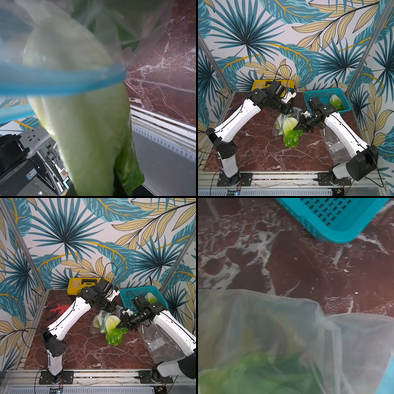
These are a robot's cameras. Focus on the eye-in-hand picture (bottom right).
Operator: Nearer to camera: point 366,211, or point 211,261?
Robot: Point 366,211.
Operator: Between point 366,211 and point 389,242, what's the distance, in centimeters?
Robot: 13.9 cm.
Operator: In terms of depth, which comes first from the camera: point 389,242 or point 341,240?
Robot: Point 341,240.
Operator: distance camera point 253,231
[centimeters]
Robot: 39.9 cm.
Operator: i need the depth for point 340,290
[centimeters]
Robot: 39.6 cm.
